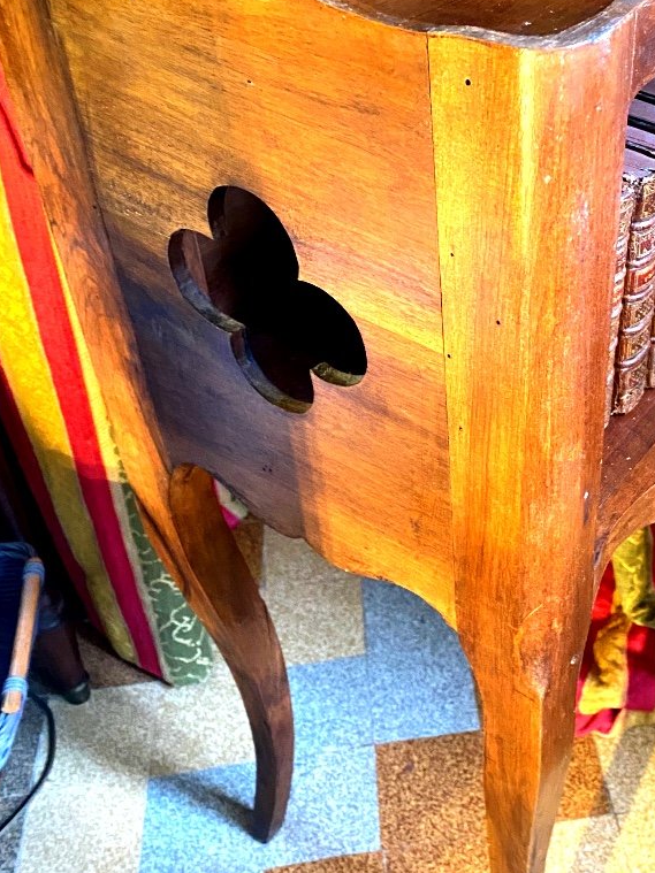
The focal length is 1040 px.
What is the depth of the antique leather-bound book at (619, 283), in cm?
70.0
